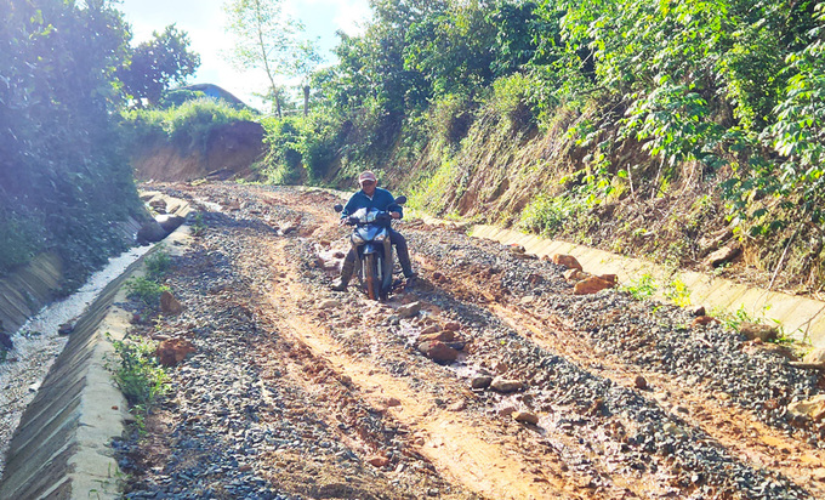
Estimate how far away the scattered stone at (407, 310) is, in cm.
773.6
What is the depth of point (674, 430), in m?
4.467
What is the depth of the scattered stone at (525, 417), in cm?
491.0
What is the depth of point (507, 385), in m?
5.508
